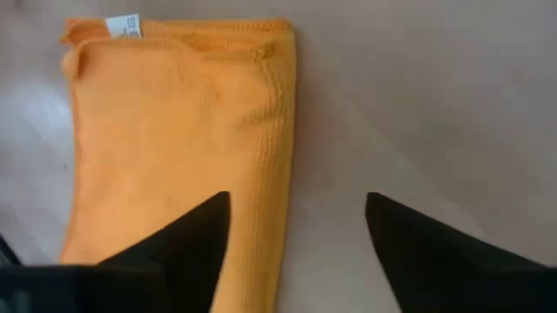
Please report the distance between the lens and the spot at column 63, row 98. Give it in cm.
That's 20.5 cm.
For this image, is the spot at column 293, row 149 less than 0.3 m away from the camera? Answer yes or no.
yes
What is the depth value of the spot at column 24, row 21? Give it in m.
Depth: 0.204 m.
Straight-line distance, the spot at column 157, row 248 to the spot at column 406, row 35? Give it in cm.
approx 11.9 cm
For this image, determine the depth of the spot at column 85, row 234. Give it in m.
Close to 0.205 m.
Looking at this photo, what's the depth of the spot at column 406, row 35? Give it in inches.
Its depth is about 4.6 in.
